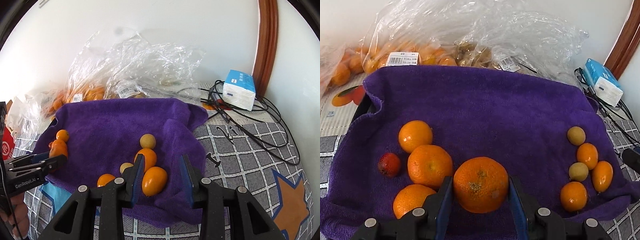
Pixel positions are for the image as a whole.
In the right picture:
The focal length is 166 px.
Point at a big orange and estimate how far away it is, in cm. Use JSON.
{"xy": [480, 184], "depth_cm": 10.1}
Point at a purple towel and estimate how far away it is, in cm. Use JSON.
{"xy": [483, 113], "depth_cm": 21.0}
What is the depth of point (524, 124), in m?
0.212
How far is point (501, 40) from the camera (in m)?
0.258
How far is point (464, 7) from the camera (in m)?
0.225
